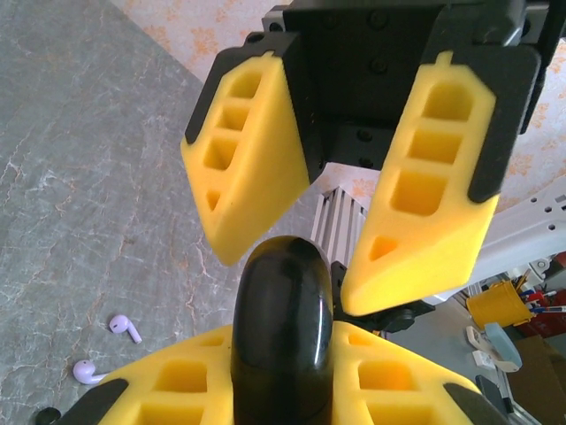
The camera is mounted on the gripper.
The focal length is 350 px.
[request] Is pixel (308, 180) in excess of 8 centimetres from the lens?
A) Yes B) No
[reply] A
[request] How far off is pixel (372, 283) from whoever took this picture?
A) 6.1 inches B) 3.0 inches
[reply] B
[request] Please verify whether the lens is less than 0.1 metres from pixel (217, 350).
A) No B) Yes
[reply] B
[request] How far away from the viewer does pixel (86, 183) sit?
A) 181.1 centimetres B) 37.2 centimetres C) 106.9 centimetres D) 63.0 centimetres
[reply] B
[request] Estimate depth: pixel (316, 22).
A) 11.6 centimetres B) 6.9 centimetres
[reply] A
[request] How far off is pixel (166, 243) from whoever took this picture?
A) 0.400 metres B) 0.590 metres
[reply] A
